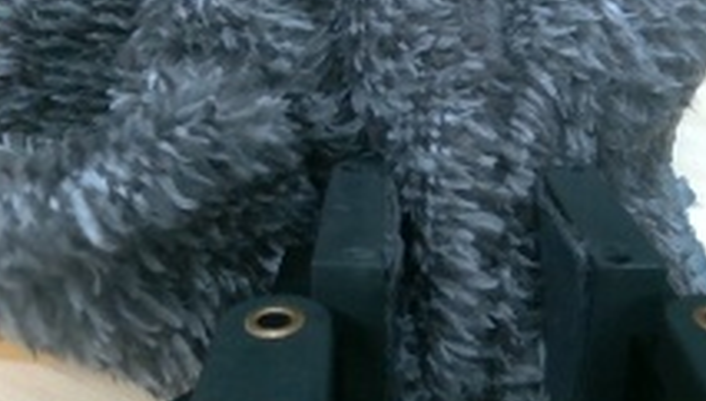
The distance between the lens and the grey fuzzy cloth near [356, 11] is 96 millimeters.
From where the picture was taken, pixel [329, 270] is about 75 millimeters away.
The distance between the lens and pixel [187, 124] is 91 millimeters.
